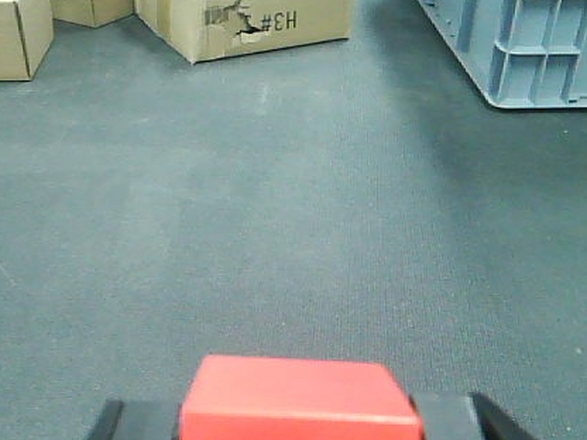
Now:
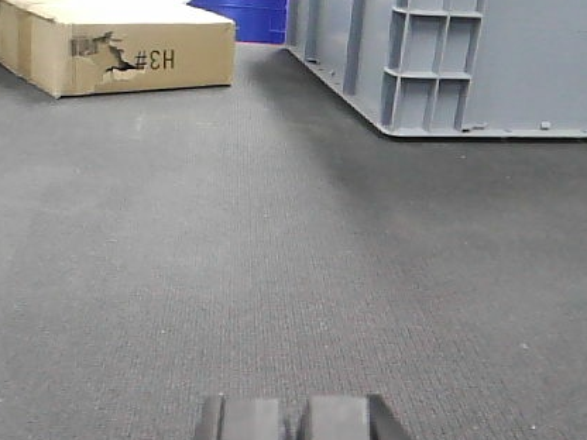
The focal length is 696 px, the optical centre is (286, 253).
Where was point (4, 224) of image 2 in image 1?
[160, 213]
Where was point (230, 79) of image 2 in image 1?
[348, 31]
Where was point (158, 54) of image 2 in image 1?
[282, 16]
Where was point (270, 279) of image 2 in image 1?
[370, 275]
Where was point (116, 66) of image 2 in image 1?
[244, 30]
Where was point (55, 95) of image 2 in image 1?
[191, 60]
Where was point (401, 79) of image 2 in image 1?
[509, 56]
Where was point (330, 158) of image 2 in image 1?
[436, 134]
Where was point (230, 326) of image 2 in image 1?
[335, 321]
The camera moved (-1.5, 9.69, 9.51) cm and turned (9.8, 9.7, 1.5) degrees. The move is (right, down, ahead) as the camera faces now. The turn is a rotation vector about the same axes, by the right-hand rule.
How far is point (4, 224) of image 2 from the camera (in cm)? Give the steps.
Match in image 1: (160, 213)
Lens distortion: small
Without the rotation = (160, 213) rotated by (-9.8, -9.7, -1.5) degrees = (32, 339)
Parallax in y = 339 - 224 = 115 px
Pixels from centre = 339 - 253 = 86 px
Depth = (focal length * move down - pixels from centre * move ahead) / parallax = (696 * 9.69 - 86 * 9.51) / 115 = (6744.24 - 817.86) / 115 = 5926.38 / 115 = 51.5 cm
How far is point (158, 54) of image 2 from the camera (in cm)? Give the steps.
Match in image 1: (282, 16)
Lens distortion: small
Without the rotation = (282, 16) rotated by (-9.8, -9.7, -1.5) degrees = (161, 142)
Parallax in y = 142 - 54 = 88 px
Pixels from centre = 142 - 253 = -111 px
Depth = (focal length * move down - pixels from centre * move ahead) / parallax = (696 * 9.69 - (-111) * 9.51) / 88 = (6744.24 - (-1055.61)) / 88 = 7799.85 / 88 = 88.6 cm
